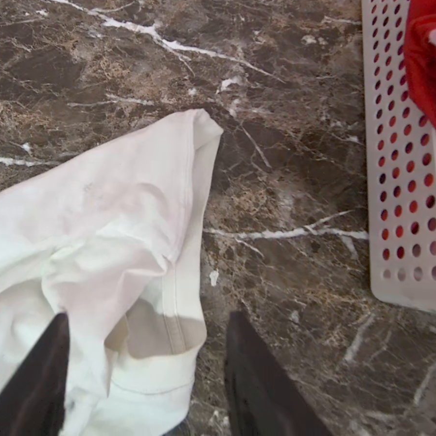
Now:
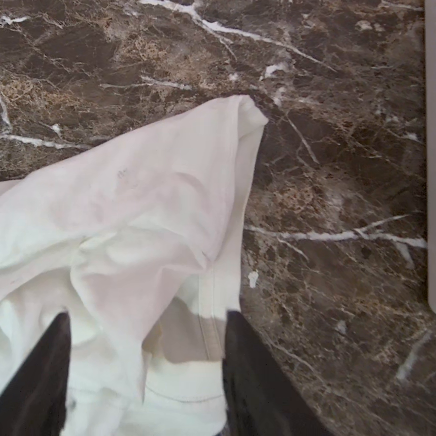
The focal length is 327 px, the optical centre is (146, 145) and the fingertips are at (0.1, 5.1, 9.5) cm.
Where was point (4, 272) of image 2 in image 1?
out of view
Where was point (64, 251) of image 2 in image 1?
[35, 262]
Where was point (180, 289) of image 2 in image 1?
[144, 291]
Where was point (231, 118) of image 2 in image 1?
[187, 130]
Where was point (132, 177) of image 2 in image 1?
[98, 190]
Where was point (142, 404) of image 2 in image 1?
[107, 398]
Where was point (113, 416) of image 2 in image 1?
[83, 413]
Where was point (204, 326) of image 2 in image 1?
[169, 324]
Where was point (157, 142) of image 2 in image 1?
[120, 155]
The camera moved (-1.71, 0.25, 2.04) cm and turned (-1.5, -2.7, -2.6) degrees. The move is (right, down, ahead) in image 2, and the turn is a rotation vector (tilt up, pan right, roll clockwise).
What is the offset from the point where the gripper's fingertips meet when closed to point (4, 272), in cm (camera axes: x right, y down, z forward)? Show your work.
Same point in image 1: out of view, so can't triangulate
Depth ≈ 20.2 cm
Right of the camera ≈ -8.8 cm
Down from the camera ≈ 7.3 cm
From the fingertips = (right, down, depth) - fingertips = (-8.8, 7.3, 20.2) - (0.1, 5.1, 9.5) = (-8.9, 2.2, 10.7) cm
Is that point where the fingertips would close? no
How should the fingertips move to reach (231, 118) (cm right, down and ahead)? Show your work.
Same point in image 1: (187, 130)
Lens distortion: small
Corrected for the turn = (187, 130) rotated by (1.5, 2.7, 2.6) degrees = (204, 124)
Parallax in x = 204 - 231 = -27 px
Pixels from centre = 204 - 146 = 58 px
Depth = (focal length · move right - pixels from centre · move ahead) / parallax = (327 · (-1.71) - 58 · 2.04) / (-27) = (-559.17 - 118.32) / (-27) = -677.49 / (-27) = 25.1 cm
Right of the camera ≈ 6.5 cm
Down from the camera ≈ -1.9 cm
From the fingertips = (right, down, depth) - fingertips = (6.5, -1.9, 25.1) - (0.1, 5.1, 9.5) = (6.4, -7.0, 15.6) cm
Is that point where the fingertips would close? no
